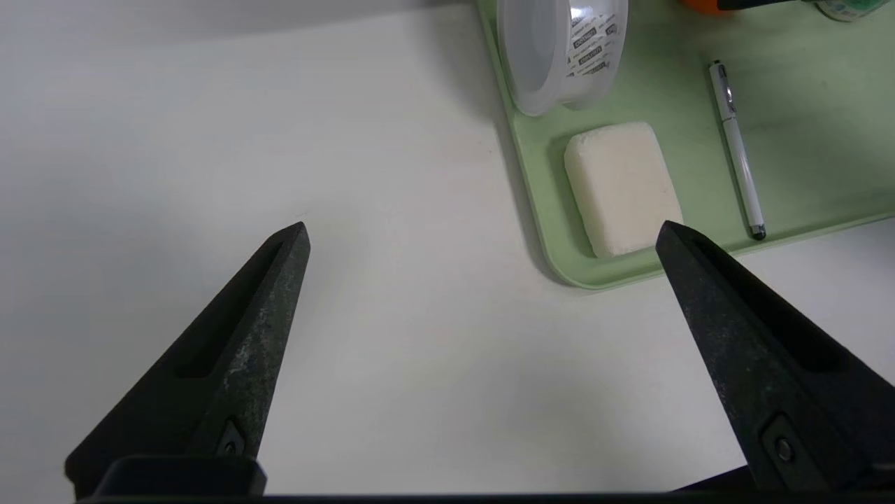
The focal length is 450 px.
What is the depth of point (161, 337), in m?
0.28
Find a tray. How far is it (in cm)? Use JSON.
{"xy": [558, 224], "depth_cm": 31.3}
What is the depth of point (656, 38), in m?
0.34
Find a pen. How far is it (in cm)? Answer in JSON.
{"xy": [737, 148], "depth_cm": 33.3}
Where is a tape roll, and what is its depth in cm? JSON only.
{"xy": [563, 48], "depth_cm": 23.8}
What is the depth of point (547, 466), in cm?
29.3
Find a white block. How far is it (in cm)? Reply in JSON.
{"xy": [623, 185], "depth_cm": 29.4}
